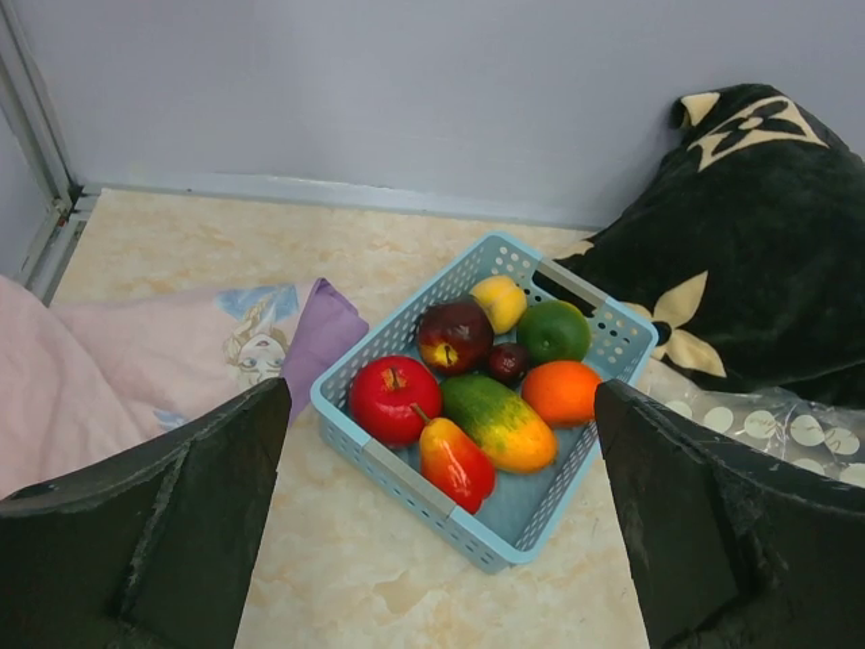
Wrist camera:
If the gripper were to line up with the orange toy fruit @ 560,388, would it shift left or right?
right

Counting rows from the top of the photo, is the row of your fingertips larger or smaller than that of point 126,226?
Larger.

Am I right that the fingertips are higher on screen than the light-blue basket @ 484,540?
Yes.

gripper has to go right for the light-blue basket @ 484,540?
Yes.

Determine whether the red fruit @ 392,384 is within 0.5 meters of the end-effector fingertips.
Yes.

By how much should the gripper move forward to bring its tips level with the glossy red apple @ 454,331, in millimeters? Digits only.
236

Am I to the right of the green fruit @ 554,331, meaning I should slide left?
No.

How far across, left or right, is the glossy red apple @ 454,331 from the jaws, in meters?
right 0.011

